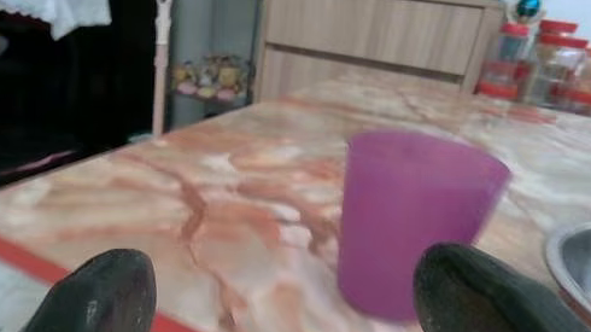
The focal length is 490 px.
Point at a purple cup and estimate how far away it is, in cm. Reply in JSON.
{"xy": [409, 222], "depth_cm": 20.8}
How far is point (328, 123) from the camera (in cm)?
59.3
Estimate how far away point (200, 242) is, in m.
0.30
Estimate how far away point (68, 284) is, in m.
0.08
